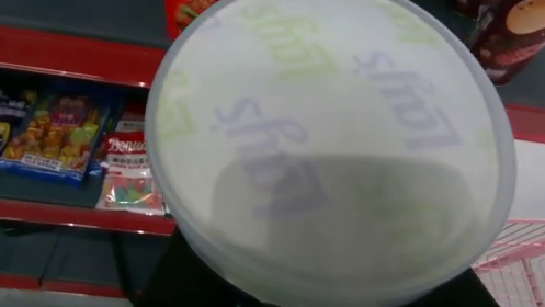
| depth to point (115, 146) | 70.9 centimeters |
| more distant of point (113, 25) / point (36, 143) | point (36, 143) |
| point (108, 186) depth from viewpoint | 68.6 centimeters |
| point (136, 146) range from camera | 71.0 centimeters |
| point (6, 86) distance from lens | 77.5 centimeters |
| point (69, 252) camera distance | 98.2 centimeters |
